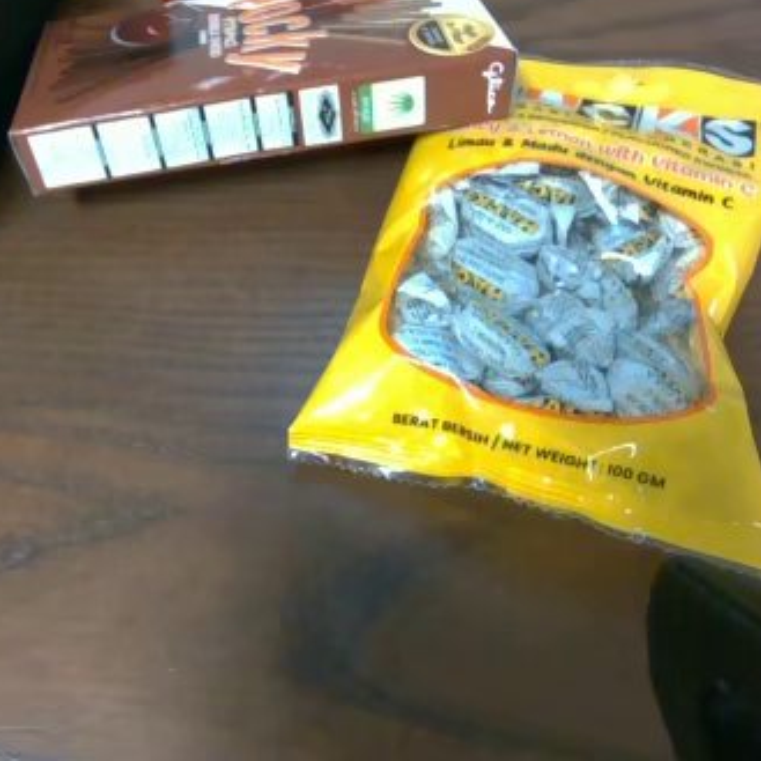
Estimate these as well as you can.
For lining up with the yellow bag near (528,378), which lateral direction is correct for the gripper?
Right

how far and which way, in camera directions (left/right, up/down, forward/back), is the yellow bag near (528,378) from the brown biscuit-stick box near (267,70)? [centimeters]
6.3 centimetres to the right; 8.7 centimetres down; 3.9 centimetres back

